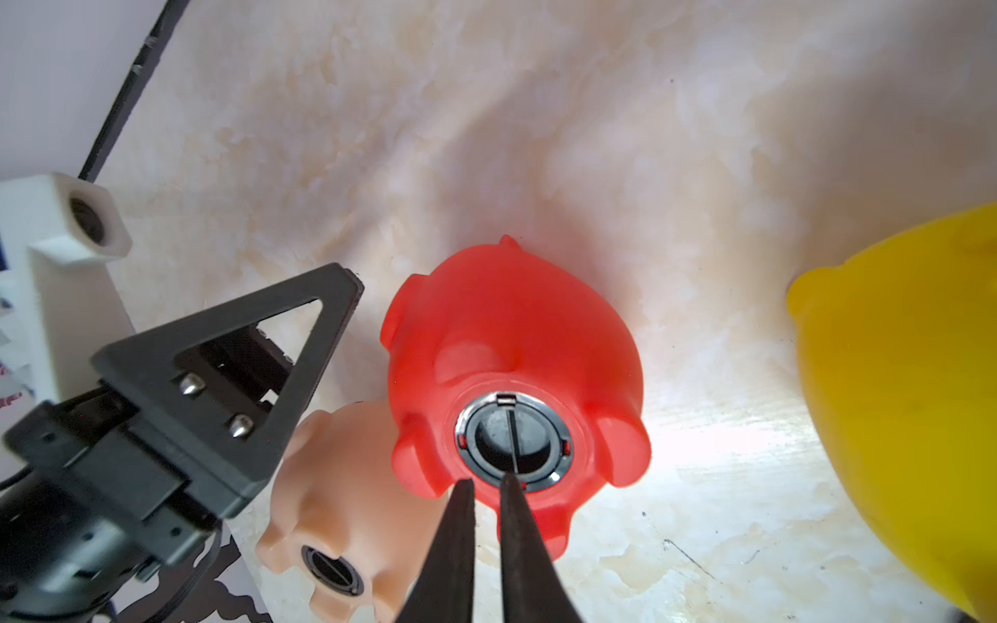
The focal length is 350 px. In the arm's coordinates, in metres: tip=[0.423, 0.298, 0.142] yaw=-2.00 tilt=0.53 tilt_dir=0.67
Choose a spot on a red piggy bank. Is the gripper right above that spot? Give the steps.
Red piggy bank: at (517, 379)
Where the gripper would land: (532, 431)
Offset right in the image: about -0.004 m
Offset up in the image: about 0.020 m
Image right, in the arm's axes = (cos(yaw), sin(yaw)) = (cos(-2.00), sin(-2.00)) = (-0.416, -0.909)
Image up, in the arm's axes = (-sin(yaw), cos(yaw)) = (0.909, -0.416)
Move = offset right * image right + offset up * image up = -0.004 * (-0.416, -0.909) + 0.020 * (0.909, -0.416) = (0.020, -0.005) m
New position = tip + move = (0.423, 0.298) + (0.020, -0.005) = (0.443, 0.293) m
Distance to move = sqrt(0.020^2 + (-0.005)^2) = 0.021 m
Lined up (within 0.02 m)? 0.021 >= 0.02, so no
